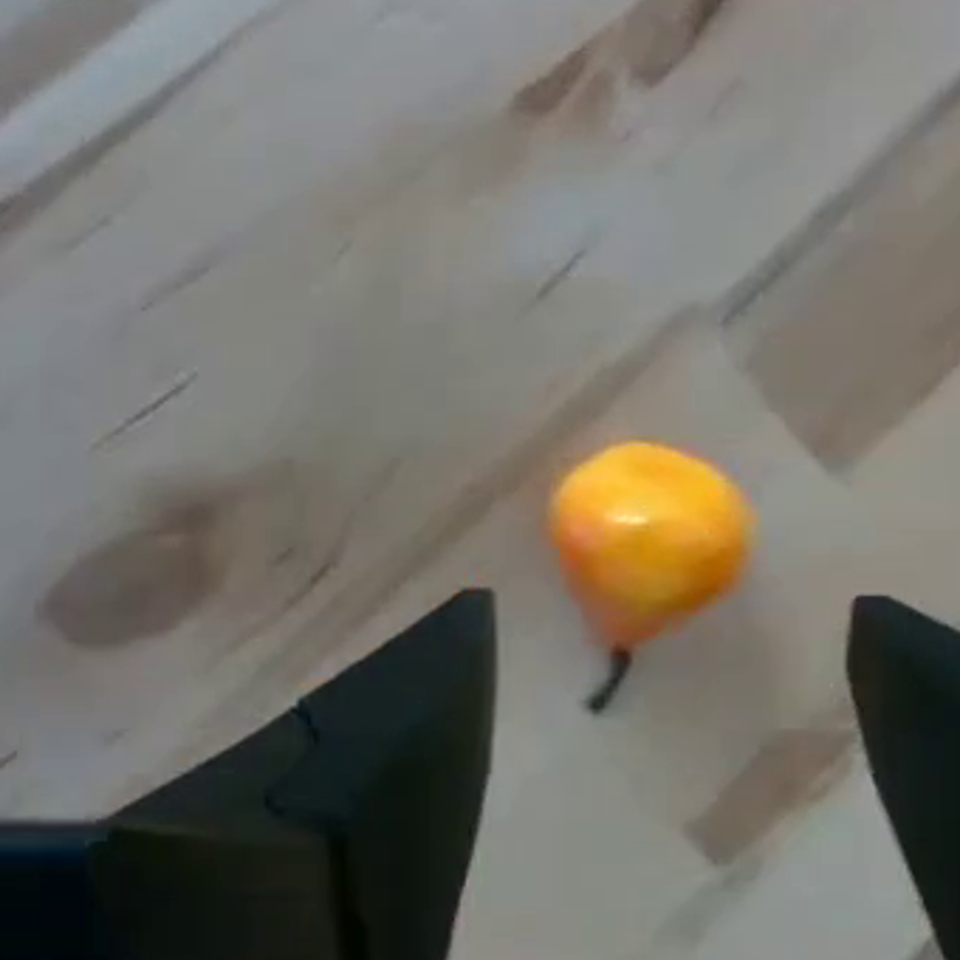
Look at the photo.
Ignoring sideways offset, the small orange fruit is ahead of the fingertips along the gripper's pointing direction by 3.1 cm.
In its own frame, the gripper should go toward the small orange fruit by 0.1 cm to the left and 0.4 cm up.
